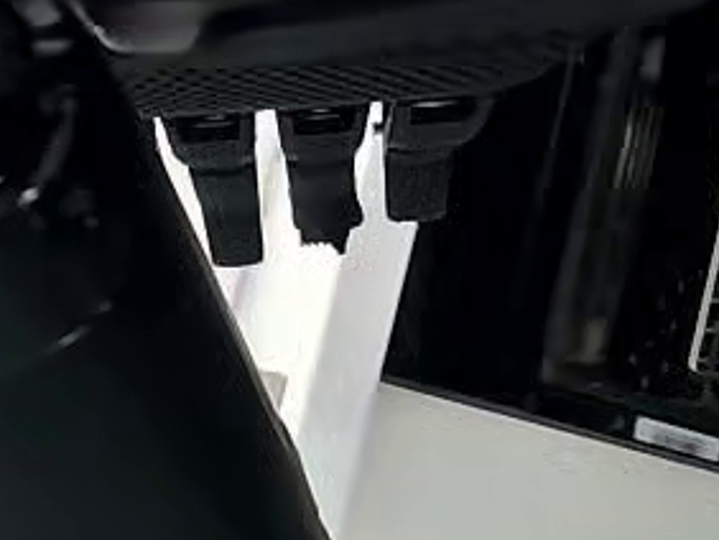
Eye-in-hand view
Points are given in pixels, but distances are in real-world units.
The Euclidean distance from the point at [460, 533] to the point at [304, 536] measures 0.44 m.
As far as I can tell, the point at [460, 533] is 0.49 m from the camera.
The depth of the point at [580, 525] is 0.51 m.
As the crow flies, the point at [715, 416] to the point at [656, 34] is 0.25 m.
